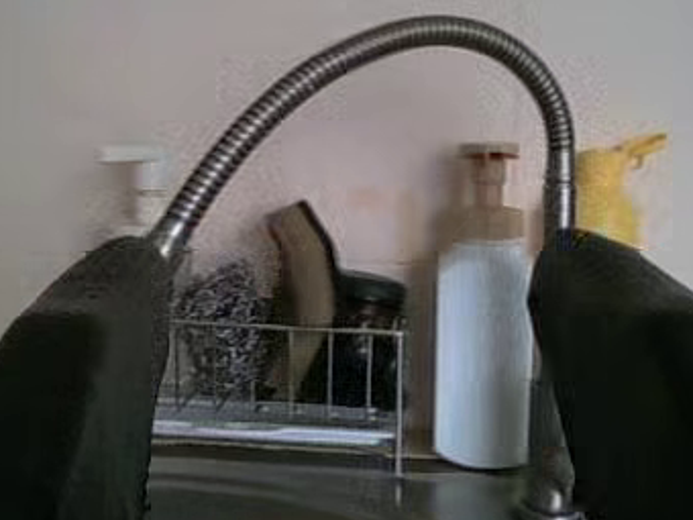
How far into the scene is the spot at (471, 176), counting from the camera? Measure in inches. 19.6 in
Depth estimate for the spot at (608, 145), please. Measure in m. 0.521 m
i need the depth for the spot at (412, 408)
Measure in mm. 507 mm
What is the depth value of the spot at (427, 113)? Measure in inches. 20.8 in
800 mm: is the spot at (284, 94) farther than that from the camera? Nope
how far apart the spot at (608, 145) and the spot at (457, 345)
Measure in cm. 15.9 cm
